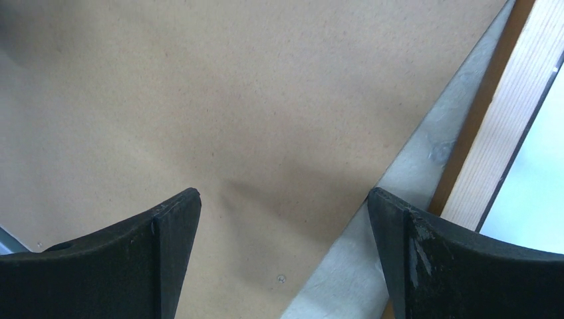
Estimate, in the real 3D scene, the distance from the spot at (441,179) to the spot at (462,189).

1.4cm

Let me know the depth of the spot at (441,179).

13.9cm

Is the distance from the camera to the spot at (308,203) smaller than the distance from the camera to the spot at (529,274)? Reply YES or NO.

NO

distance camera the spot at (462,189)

12.5cm

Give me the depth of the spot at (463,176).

12.4cm

